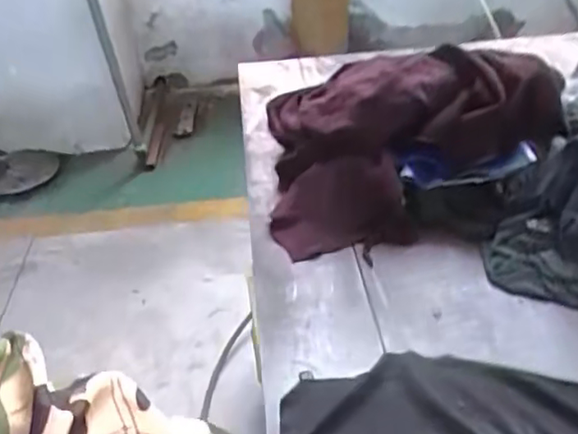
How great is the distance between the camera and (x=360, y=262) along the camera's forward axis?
616 mm

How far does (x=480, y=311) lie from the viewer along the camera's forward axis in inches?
21.80

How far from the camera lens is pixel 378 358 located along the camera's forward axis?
51.0cm

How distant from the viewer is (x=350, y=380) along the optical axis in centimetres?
49.4

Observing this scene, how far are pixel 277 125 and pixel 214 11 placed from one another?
158.8 centimetres

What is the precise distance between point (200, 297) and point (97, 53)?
682 millimetres

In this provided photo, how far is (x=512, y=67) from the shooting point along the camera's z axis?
702 mm

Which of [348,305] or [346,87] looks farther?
[346,87]

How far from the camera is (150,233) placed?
168.4cm

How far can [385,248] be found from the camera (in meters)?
0.634

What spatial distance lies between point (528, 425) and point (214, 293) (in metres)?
1.186

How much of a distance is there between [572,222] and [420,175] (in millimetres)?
154

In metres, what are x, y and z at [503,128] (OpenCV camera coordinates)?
(0.226, -0.093, 0.660)

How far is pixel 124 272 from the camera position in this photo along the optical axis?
5.454 feet

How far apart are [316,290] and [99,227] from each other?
51.38 inches

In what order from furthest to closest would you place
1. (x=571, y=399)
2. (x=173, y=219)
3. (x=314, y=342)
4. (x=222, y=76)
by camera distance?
1. (x=222, y=76)
2. (x=173, y=219)
3. (x=314, y=342)
4. (x=571, y=399)

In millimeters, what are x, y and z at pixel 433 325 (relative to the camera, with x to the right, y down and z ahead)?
(125, 94, 538)

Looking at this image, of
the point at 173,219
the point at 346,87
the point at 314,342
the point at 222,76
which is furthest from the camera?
the point at 222,76

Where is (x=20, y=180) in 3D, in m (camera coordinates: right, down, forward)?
(-0.809, -0.110, 1.812)

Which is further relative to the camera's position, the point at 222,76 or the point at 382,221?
the point at 222,76

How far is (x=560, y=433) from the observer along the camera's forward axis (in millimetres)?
449

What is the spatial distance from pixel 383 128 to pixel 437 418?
32.3 centimetres

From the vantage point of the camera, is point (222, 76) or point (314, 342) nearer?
point (314, 342)
